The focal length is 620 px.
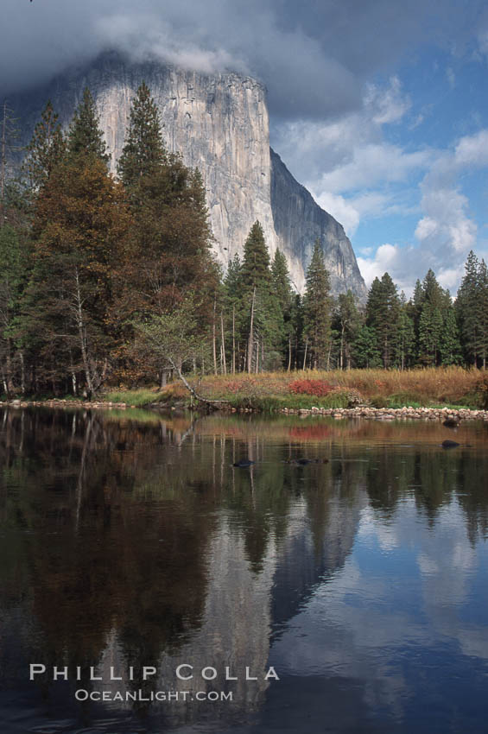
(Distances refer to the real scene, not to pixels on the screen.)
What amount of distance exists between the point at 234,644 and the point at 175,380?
37750 millimetres

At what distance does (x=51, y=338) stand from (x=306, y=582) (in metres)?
36.3

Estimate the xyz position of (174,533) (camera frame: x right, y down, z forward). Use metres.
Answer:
(-0.70, 1.67, 6.29)

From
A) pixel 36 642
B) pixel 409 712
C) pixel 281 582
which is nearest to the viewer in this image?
pixel 409 712

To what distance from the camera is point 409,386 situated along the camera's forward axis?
31016 mm

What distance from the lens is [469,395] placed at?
2983 cm

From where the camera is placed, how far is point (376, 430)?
19344mm

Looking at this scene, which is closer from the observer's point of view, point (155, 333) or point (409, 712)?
point (409, 712)

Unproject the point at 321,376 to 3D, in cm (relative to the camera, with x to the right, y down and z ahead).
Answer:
(408, 48, 3281)

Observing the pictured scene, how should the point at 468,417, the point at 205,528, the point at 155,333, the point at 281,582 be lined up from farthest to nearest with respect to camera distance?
1. the point at 155,333
2. the point at 468,417
3. the point at 205,528
4. the point at 281,582

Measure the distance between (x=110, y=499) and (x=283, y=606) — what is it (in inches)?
164

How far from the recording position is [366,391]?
31.2 metres

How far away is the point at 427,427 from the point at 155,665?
59.9 feet

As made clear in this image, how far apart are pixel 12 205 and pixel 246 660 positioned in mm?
72006

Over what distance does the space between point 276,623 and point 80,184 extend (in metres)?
40.0

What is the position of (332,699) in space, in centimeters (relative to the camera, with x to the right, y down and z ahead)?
(45, 168, 316)

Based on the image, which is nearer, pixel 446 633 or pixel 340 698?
pixel 340 698

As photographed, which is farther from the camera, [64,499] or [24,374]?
[24,374]

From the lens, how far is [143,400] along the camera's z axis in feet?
117

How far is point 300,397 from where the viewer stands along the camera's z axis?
30.0 meters

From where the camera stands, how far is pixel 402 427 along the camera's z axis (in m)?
21.0

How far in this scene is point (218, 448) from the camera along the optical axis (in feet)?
46.3

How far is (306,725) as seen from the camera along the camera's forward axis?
2.93 m
